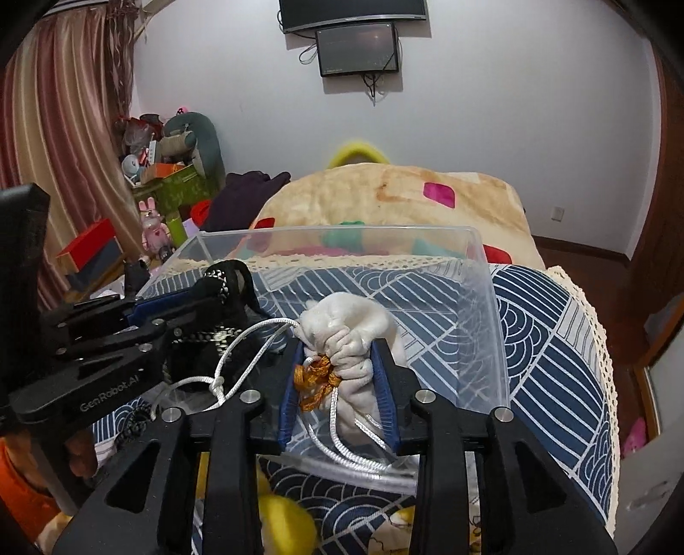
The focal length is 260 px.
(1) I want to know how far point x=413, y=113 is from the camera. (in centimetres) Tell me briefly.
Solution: The scene depth at point x=413, y=113 is 112.0 cm.
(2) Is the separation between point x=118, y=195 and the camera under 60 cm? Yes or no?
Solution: no
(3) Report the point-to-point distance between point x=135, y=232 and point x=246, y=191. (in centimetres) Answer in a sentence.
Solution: The actual distance between point x=135, y=232 and point x=246, y=191 is close to 123.5 cm.
